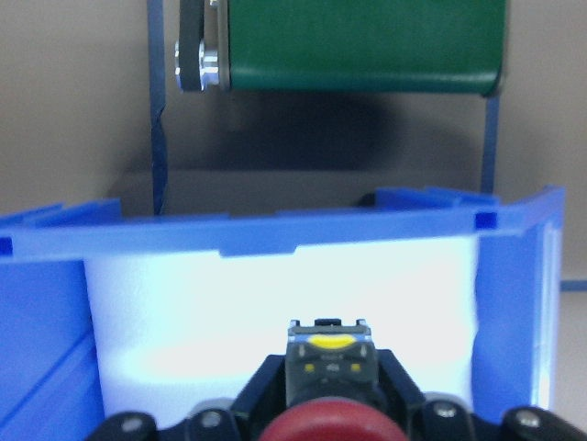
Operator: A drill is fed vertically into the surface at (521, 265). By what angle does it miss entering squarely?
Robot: around 78 degrees
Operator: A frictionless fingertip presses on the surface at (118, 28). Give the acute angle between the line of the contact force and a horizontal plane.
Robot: around 90 degrees
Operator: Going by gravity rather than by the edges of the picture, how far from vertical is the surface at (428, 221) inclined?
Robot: around 90 degrees
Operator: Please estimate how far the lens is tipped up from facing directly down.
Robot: around 9 degrees
